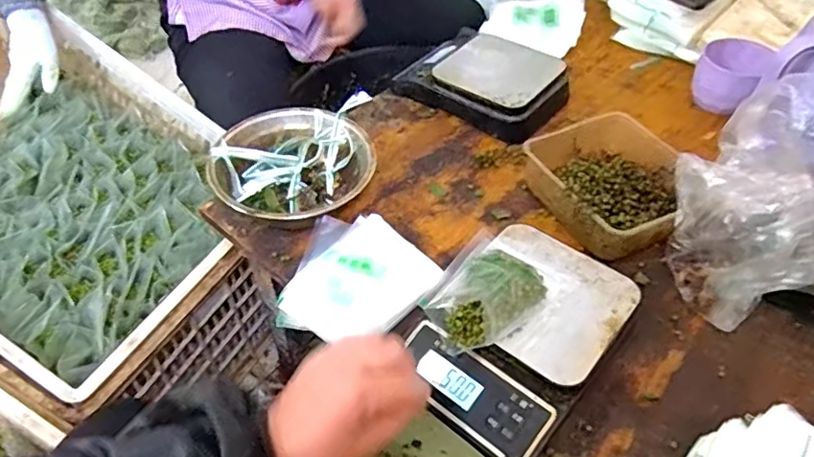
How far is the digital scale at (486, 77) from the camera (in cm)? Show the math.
Opposite edges: (391, 83), (569, 94)
Physical size ≈ 25.3 cm
Size in the image = √((569 - 391)² + (94 - 83)²) = 178 px
Focal length ≈ 560 px
Distance from the camera = focal length × physical size / size in the image = 560 × 25.3 / 178 = 79.6 cm
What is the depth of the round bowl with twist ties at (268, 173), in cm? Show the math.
Opposite edges: (204, 167), (376, 167)
Physical size ≈ 20.8 cm
Size in the image = 376 - 204 = 172 px
Distance from the camera = focal length × physical size / size in the image = 560 × 20.8 / 172 = 67.7 cm
